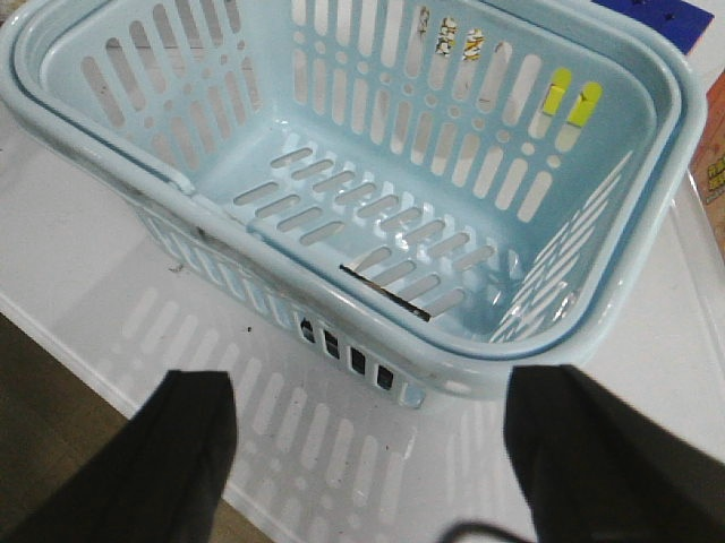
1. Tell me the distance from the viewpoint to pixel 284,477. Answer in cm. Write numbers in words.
thirty-five centimetres
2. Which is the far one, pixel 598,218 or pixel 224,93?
pixel 224,93
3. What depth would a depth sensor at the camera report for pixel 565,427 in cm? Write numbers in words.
nine centimetres
